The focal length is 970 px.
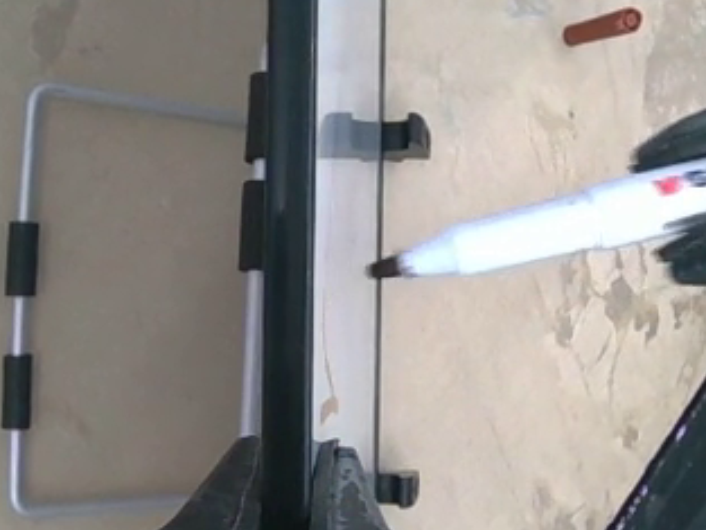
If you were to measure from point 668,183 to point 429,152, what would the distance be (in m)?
0.29

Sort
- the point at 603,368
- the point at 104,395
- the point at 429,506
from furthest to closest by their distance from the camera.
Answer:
1. the point at 603,368
2. the point at 429,506
3. the point at 104,395

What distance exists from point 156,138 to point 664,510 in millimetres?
358

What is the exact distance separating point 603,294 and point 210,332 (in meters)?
0.24

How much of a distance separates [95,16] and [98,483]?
17.4 centimetres

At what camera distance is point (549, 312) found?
50.0cm

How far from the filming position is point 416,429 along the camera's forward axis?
0.45 metres

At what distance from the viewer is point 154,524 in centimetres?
37.2

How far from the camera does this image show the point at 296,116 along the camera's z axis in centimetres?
11.6

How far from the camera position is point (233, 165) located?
395 millimetres

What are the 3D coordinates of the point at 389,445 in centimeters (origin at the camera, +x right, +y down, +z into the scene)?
(1.6, 8.2, 43.9)

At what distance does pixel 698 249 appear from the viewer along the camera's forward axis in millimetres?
144

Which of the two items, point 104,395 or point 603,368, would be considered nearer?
point 104,395

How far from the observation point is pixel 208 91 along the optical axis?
0.39 m

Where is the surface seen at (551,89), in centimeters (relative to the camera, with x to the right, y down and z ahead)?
(10.2, -9.0, 50.3)

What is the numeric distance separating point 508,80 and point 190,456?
0.24 metres

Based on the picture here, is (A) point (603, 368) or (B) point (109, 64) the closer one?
(B) point (109, 64)

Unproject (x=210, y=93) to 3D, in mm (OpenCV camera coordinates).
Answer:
(-57, -68, 390)

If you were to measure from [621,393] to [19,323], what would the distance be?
13.03 inches

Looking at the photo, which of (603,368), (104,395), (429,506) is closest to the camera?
(104,395)

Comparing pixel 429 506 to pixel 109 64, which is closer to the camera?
pixel 109 64

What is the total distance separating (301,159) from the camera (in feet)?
0.38

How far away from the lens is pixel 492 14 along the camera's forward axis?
1.572 ft
